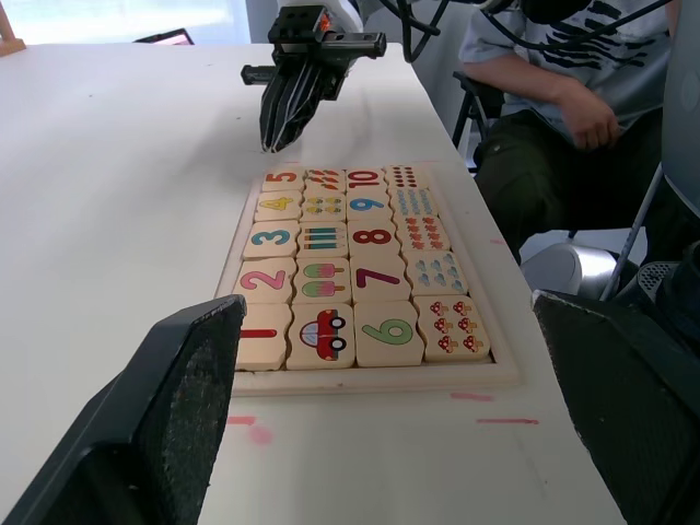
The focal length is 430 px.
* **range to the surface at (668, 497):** 6.1 cm
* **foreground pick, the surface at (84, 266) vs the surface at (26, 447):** the surface at (26, 447)
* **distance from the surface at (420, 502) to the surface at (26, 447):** 13.6 cm
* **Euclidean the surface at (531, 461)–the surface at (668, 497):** 9.4 cm
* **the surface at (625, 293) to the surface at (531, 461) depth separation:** 18.0 cm
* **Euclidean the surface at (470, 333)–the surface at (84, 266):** 20.2 cm
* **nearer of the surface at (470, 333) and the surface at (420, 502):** the surface at (420, 502)
